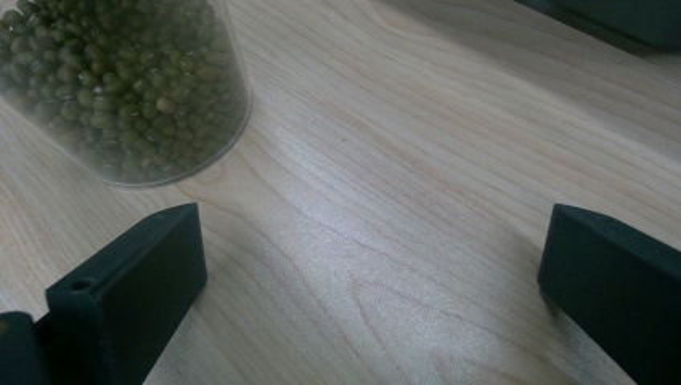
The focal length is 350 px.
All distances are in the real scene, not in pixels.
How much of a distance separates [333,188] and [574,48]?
0.107 meters

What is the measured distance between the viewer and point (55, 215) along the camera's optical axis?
0.100m

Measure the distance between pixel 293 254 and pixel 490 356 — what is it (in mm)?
55

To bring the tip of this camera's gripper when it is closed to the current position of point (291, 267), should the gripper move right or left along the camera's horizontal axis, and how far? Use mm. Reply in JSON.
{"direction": "left", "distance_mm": 22}

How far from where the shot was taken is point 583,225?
0.070m

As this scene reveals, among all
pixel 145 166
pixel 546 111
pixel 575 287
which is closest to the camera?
pixel 575 287

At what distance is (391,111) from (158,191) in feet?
0.253

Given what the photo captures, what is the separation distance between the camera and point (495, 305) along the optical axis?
0.088 meters

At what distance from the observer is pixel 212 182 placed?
0.343 ft

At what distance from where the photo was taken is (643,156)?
0.107 metres

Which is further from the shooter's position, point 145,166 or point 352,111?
point 352,111

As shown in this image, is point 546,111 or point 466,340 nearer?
point 466,340

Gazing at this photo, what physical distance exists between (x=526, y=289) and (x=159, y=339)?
8.6cm

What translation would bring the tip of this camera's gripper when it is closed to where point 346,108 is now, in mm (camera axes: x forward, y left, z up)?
(5, 7, 37)

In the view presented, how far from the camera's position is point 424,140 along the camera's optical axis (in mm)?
111

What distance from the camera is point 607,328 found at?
0.218ft

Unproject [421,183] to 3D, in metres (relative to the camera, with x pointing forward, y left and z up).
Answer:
(0.104, -0.025, 0.003)

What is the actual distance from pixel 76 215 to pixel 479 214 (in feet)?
0.380

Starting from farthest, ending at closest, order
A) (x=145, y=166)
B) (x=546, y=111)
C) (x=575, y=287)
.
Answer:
(x=546, y=111)
(x=145, y=166)
(x=575, y=287)

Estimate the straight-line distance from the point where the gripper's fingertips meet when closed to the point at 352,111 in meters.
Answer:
0.036

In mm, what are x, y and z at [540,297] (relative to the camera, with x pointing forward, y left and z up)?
(88, -51, -26)

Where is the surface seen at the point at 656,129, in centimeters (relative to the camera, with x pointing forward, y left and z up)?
(11.2, -10.2, 2.1)

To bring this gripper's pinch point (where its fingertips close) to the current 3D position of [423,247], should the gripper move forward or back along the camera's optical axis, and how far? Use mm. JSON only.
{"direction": "back", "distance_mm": 18}

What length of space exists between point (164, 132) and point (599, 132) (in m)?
0.131

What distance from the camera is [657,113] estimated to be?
115 millimetres

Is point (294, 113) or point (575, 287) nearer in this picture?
point (575, 287)

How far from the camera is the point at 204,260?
0.288 ft
